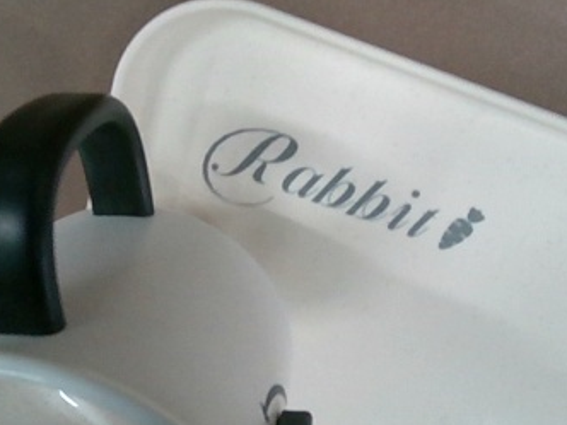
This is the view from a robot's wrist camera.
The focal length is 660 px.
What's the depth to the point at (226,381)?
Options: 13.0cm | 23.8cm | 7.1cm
13.0cm
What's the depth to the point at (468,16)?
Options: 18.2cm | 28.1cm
18.2cm
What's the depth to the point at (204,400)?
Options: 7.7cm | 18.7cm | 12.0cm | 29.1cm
12.0cm
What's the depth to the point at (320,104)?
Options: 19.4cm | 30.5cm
19.4cm
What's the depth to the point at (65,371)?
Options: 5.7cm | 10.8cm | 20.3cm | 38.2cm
10.8cm
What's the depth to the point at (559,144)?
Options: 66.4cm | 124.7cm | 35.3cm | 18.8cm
18.8cm
